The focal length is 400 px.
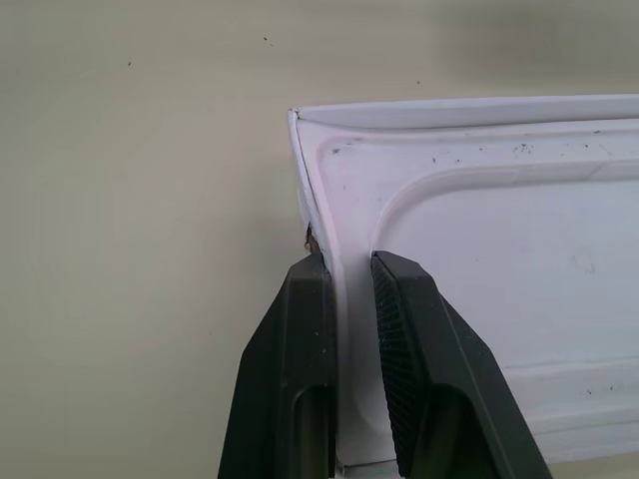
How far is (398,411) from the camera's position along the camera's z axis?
6.6cm

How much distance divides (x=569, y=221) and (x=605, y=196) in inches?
0.63

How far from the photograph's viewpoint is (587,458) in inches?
3.45

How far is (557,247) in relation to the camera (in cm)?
11.2

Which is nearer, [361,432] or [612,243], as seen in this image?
[361,432]

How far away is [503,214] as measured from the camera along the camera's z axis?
11.5 centimetres

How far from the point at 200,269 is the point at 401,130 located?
0.07 m

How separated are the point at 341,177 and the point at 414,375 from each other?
60 mm

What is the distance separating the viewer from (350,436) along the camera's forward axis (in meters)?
0.08

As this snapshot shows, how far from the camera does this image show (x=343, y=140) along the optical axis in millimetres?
112

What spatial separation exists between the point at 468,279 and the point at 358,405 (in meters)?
0.05

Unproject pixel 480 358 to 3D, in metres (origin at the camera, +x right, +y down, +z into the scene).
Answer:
(0.027, 0.019, 0.063)

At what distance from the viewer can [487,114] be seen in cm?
11.7

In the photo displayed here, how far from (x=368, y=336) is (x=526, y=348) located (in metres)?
0.04

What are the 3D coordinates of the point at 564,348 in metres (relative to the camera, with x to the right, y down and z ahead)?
(0.064, 0.028, 0.099)

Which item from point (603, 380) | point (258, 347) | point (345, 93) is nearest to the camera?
point (258, 347)

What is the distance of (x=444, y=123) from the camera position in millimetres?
117

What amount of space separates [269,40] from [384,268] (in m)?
0.11

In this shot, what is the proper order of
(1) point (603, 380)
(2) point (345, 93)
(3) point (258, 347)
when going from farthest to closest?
(2) point (345, 93), (1) point (603, 380), (3) point (258, 347)

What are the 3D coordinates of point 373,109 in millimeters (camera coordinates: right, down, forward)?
(17, -37, 111)

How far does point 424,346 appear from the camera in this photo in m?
0.06

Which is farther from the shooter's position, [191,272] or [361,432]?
[191,272]

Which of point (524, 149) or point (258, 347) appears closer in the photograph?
point (258, 347)
